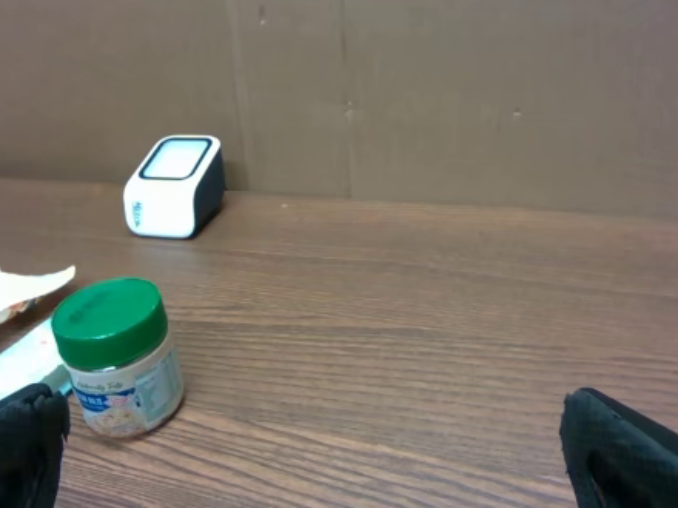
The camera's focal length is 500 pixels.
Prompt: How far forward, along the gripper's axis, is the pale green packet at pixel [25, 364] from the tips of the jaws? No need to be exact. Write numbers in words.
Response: Eight inches

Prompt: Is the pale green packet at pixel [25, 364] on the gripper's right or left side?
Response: Left

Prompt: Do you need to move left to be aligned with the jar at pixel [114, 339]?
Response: Yes

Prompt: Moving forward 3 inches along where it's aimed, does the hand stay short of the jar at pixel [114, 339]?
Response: Yes

